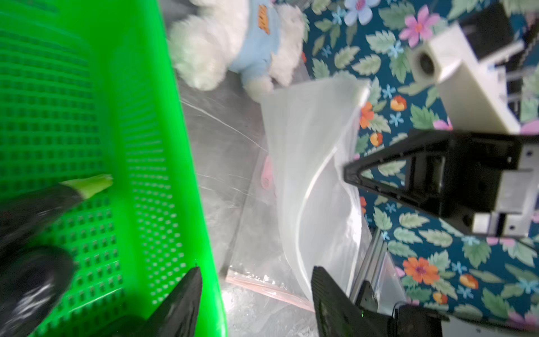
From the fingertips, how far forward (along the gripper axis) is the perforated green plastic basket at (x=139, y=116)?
The perforated green plastic basket at (x=139, y=116) is 0.111 m ahead.
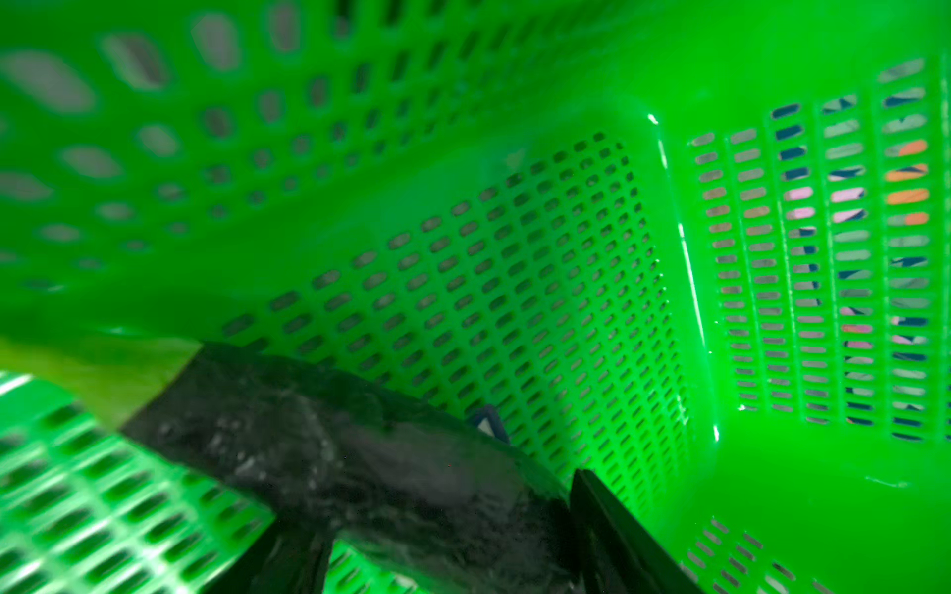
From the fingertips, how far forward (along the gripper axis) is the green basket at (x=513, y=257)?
The green basket at (x=513, y=257) is 0.052 m ahead.
